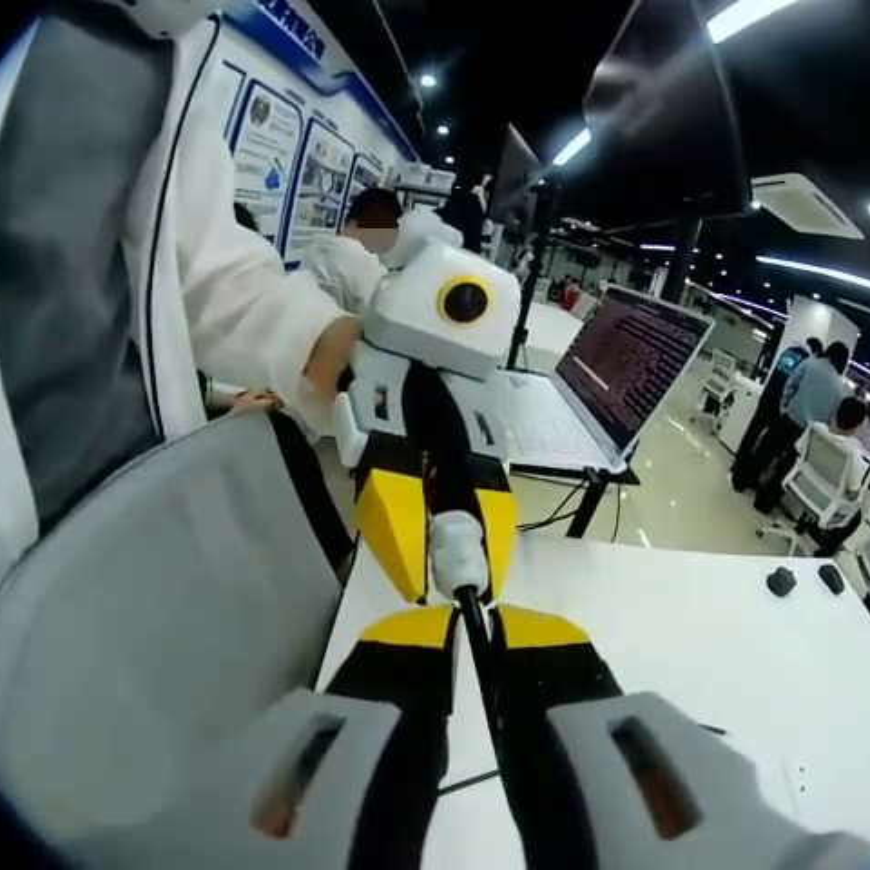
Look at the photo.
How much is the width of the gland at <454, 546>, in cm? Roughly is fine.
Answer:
roughly 2 cm
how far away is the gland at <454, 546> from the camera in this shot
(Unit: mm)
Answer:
roughly 131 mm
